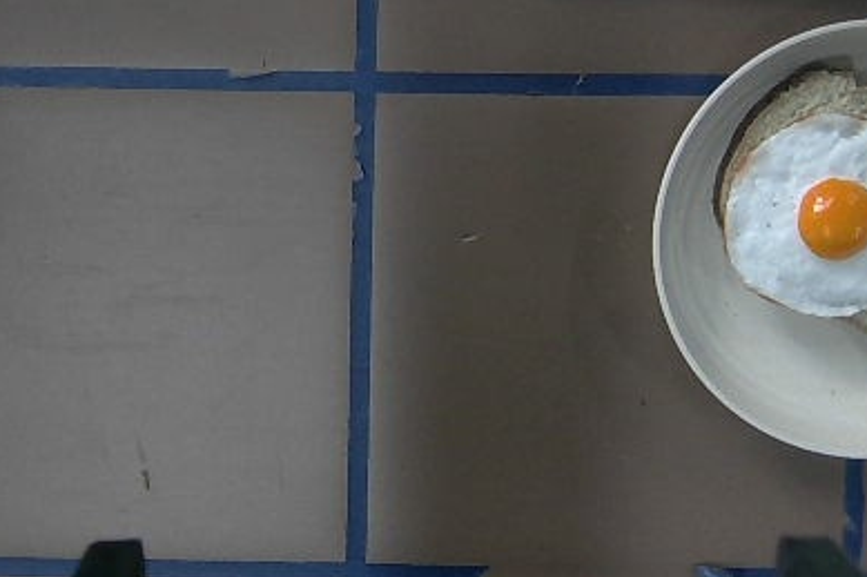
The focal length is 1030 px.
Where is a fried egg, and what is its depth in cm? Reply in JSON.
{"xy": [827, 203], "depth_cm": 45.4}
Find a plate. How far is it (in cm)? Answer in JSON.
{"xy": [814, 382], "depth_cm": 49.0}
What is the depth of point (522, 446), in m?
0.50
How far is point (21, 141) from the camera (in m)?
0.49
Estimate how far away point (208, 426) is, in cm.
50.0
